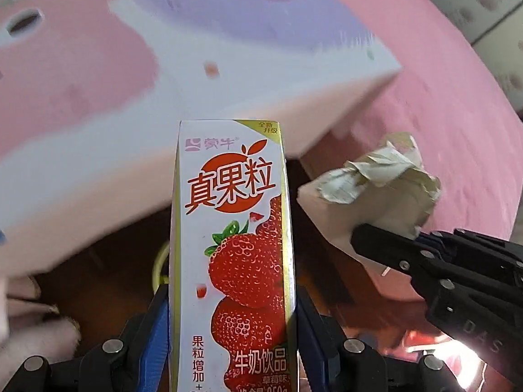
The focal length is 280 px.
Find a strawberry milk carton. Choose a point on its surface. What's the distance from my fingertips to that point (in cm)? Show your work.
Where the fingertips would meet: at (230, 297), depth: about 13.1 cm
Strawberry milk carton: at (233, 361), depth: about 9.0 cm
Ahead = object depth - fingertip depth = 9.0 - 13.1 = -4.1 cm
Right of the fingertips: about 0.1 cm
Down from the fingertips: about 1.3 cm
Total distance = sqrt(ahead^2 + right^2 + down^2) = sqrt((-4.1)^2 + 0.1^2 + 1.3^2) = 4.3 cm
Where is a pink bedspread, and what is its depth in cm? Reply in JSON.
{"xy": [445, 96], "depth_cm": 57.0}
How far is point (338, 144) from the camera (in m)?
0.51
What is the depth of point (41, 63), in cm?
17.2
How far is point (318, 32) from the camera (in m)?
0.26
